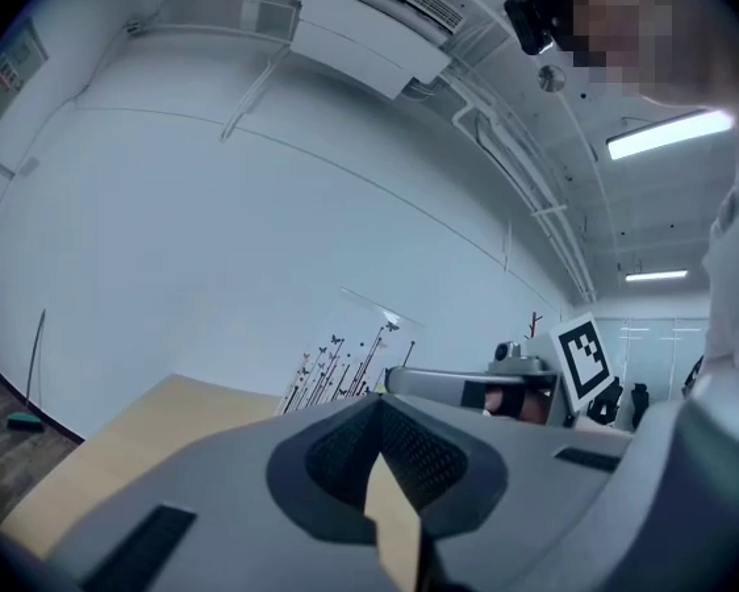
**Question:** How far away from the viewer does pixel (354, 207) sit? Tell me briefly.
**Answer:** From where the picture was taken, pixel (354, 207) is about 110 cm away.

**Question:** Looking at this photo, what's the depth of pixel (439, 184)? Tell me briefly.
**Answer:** Pixel (439, 184) is at a depth of 141 cm.

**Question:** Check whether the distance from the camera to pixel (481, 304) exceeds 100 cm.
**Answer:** yes

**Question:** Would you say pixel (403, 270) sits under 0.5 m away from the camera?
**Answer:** no

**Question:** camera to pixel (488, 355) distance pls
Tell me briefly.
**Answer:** Looking through the camera, pixel (488, 355) is about 159 cm away.

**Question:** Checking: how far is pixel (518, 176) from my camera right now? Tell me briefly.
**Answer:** Looking through the camera, pixel (518, 176) is about 131 cm away.

